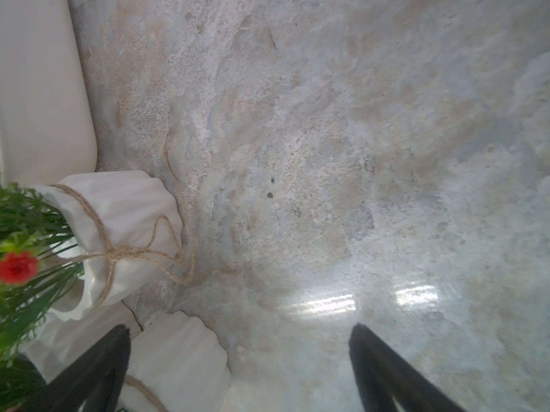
Question: Quick one: fingertip distance to the twine-tied pot located at [127, 229]?
Answer: 10.9 cm.

